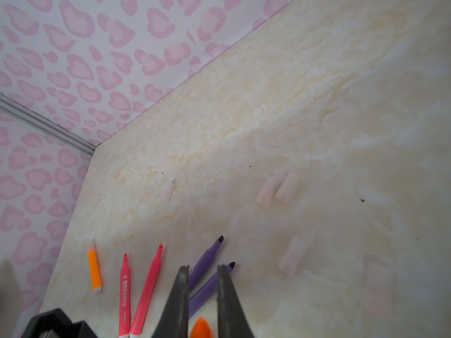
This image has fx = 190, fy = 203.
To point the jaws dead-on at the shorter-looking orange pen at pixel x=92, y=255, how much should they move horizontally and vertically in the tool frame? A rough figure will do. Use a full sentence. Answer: To line the gripper up with the shorter-looking orange pen at pixel x=92, y=255 in its own frame, it should move 0.24 metres left and 0.27 metres down.
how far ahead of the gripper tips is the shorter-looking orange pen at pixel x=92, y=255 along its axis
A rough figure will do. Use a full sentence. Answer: Ignoring sideways offset, the shorter-looking orange pen at pixel x=92, y=255 is ahead of the fingertips along the tool axis by 0.24 metres.
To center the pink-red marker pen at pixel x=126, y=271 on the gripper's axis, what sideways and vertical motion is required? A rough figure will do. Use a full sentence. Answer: In gripper coordinates, pointing the fingers straight at the pink-red marker pen at pixel x=126, y=271 calls for a shift of 0.13 metres left and 0.22 metres down.
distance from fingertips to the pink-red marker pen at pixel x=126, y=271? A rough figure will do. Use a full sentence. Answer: The gap between the jaw tips and the pink-red marker pen at pixel x=126, y=271 is about 0.30 metres.
